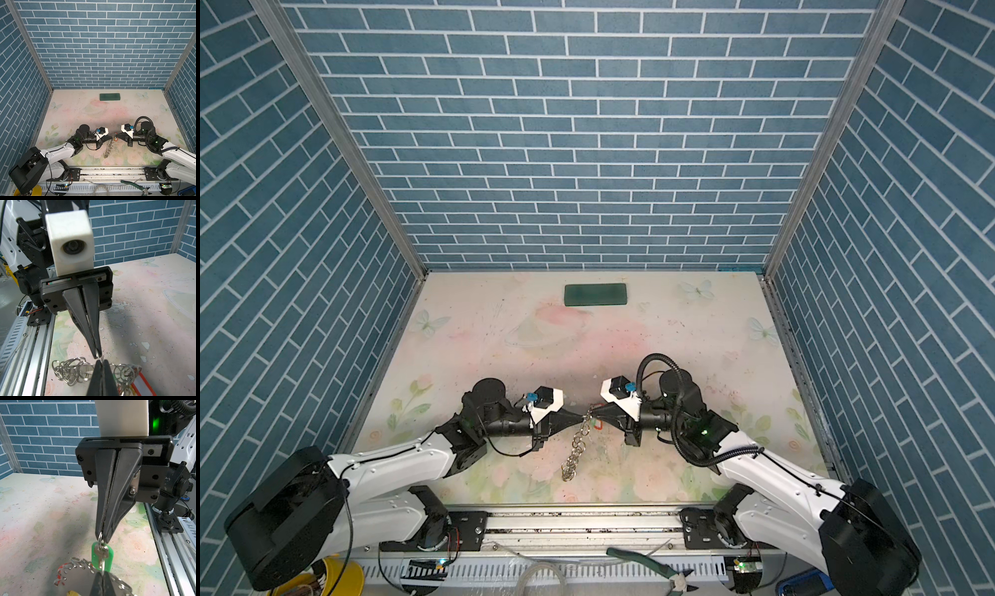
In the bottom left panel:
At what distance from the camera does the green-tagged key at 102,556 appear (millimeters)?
approximately 97 mm

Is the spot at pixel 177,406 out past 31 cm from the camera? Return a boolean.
false

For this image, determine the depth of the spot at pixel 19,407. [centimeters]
approximately 59.6 cm

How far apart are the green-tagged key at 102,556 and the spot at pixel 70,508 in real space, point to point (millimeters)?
approximately 341 mm

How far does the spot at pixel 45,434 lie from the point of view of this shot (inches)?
approximately 25.1 in

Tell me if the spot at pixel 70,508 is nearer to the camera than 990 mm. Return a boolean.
true

